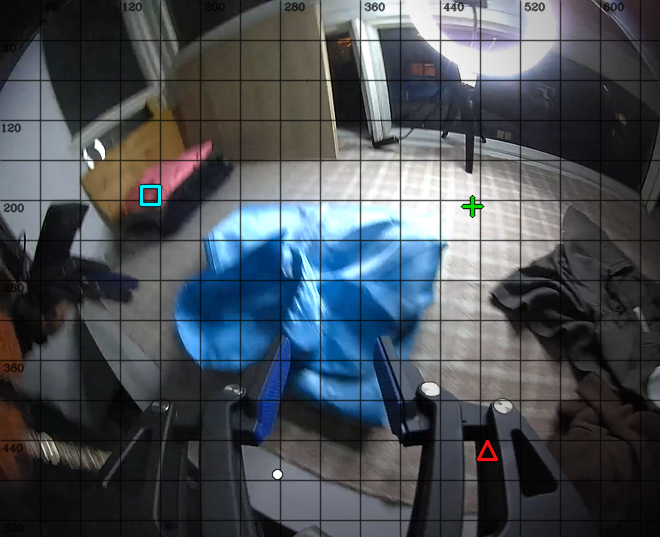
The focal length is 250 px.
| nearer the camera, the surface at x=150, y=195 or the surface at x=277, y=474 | The surface at x=277, y=474. |
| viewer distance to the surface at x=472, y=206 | 0.357m. |
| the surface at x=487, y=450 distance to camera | 0.051m. |
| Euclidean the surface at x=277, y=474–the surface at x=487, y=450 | 0.216m. |
